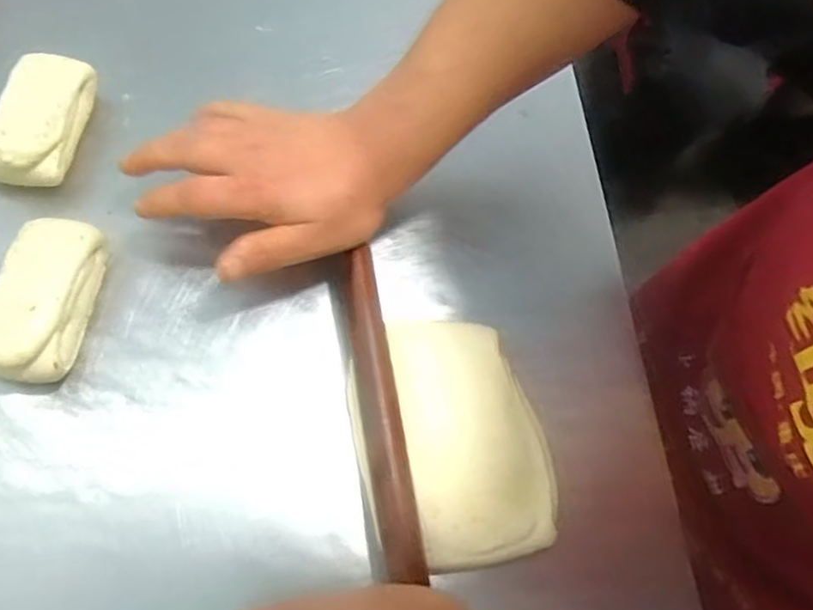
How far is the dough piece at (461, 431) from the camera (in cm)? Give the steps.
Edges: (450, 320), (492, 566)
Real size ≈ 14.4 cm
Size in pixels = √((492 - 450)² + (566 - 320)²) = 250 px
Focal length ≈ 670 px
Distance from the camera = focal length · real size / size in pixels = 670 · 14.4 / 250 = 38.6 cm
